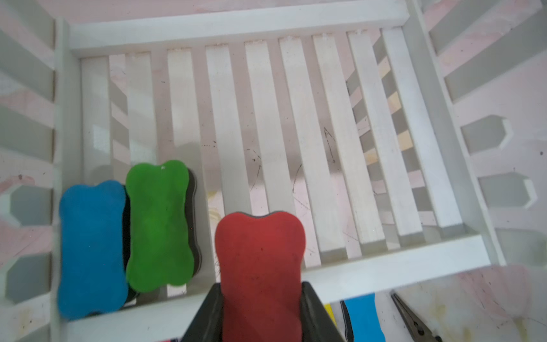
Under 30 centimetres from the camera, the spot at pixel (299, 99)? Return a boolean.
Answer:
true
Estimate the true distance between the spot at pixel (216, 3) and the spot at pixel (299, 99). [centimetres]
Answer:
It's about 27.0 centimetres.
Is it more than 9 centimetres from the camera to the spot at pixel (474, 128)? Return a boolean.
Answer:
true
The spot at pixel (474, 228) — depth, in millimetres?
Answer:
165 millimetres or so.
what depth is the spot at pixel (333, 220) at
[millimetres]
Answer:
The depth is 158 millimetres.
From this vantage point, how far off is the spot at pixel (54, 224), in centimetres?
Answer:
It's roughly 12.0 centimetres from the lens.
